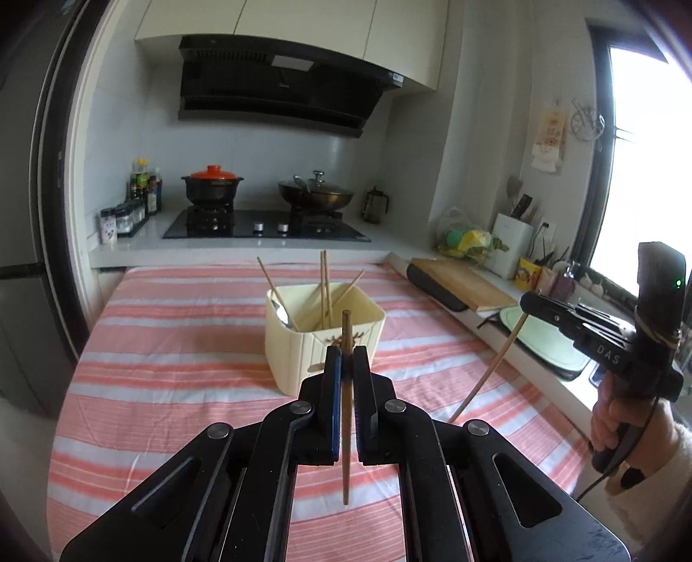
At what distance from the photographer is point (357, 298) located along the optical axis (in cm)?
45.1

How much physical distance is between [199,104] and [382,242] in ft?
3.249

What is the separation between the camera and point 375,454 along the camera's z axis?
64 millimetres

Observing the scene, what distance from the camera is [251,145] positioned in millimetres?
1077

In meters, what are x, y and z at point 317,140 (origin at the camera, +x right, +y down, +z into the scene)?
(-0.130, -0.725, 1.186)

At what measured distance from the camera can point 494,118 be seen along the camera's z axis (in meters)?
0.838

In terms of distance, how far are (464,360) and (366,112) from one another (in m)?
1.125

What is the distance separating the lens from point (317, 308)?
0.458m

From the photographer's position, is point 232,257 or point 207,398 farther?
point 232,257

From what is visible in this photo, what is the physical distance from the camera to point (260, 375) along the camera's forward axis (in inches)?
15.61

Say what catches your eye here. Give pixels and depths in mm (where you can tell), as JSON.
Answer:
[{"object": "striped table", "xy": [172, 346], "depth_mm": 394}, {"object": "cream holder", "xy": [319, 346]}]

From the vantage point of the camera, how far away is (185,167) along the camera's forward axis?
0.986 meters

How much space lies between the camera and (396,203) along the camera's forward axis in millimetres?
1247

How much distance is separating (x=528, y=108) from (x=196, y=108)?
1.450 meters

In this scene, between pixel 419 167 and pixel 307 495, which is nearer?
pixel 307 495

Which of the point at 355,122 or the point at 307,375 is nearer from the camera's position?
the point at 307,375

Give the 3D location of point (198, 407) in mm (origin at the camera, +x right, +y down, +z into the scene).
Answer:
(-203, 170, 308)

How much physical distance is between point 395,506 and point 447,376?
0.934ft
